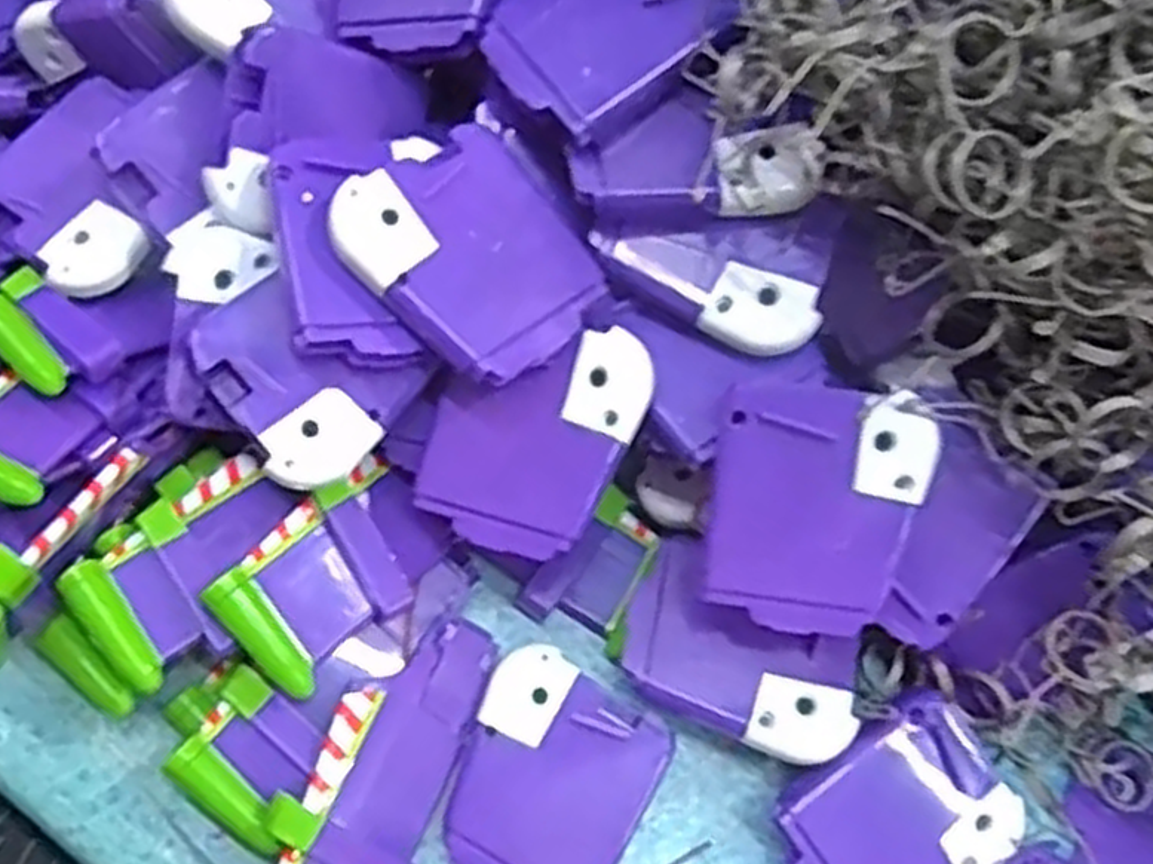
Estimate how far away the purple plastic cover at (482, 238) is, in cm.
27.9
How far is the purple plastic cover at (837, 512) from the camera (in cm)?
27.8
